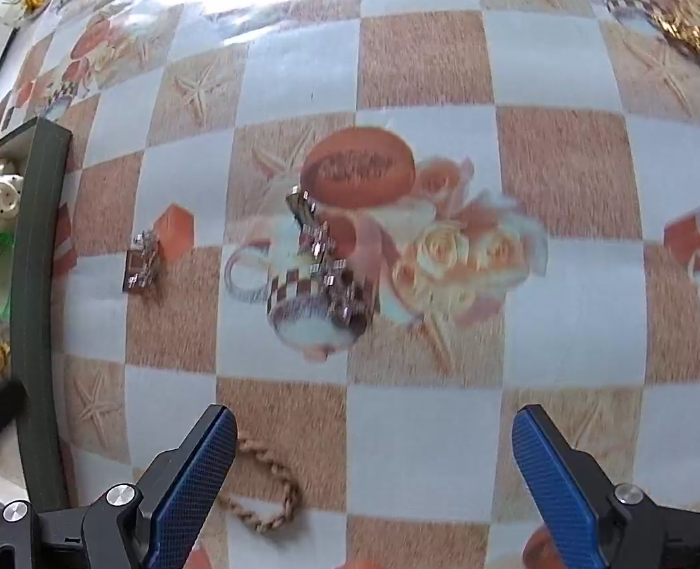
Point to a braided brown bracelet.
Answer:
(268,491)

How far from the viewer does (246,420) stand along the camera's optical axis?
183 millimetres

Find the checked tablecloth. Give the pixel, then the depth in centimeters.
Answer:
(551,315), 15.4 centimeters

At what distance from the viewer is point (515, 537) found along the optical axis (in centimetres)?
14.6

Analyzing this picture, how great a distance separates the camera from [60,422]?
0.725 feet

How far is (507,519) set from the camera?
14.9 cm

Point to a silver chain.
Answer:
(328, 264)

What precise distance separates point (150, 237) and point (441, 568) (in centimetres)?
22.7

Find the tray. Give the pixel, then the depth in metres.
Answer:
[41, 262], 0.224 metres

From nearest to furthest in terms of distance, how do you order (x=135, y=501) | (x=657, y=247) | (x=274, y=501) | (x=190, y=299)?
(x=135, y=501) → (x=657, y=247) → (x=274, y=501) → (x=190, y=299)

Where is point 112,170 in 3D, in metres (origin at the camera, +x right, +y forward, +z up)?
(-0.154, 0.226, 0.075)

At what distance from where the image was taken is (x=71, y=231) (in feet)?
0.760

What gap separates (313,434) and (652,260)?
0.564 feet

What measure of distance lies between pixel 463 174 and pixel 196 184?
0.136 metres

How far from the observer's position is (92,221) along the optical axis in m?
0.226

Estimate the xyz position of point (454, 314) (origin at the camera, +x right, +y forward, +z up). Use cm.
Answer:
(4.3, 16.5, -1.2)

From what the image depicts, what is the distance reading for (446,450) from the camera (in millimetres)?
159

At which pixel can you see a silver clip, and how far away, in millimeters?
(142, 264), 210 millimeters

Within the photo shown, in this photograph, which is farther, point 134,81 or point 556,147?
point 134,81

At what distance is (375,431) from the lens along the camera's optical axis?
0.551 feet

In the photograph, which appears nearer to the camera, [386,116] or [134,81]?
[386,116]

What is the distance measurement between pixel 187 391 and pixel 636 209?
23.3cm
